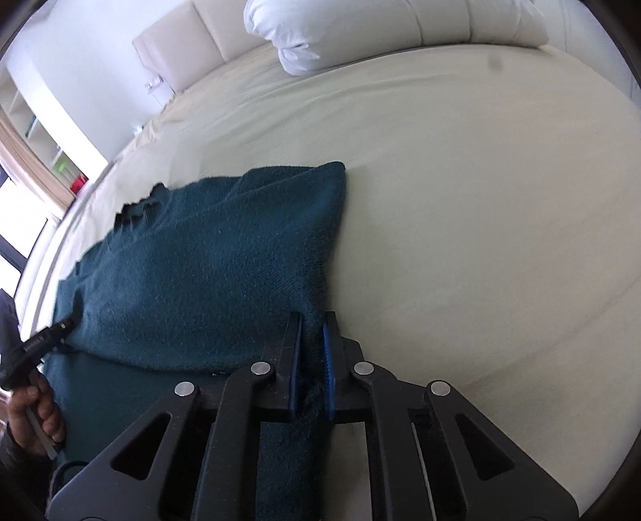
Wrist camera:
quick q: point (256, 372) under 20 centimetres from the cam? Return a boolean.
true
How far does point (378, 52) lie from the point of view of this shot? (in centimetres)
28 centimetres
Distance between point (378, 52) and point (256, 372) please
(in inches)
17 inches
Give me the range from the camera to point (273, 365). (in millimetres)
77 millimetres
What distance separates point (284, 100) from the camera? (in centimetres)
27 centimetres
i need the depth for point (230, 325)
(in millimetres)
118 millimetres
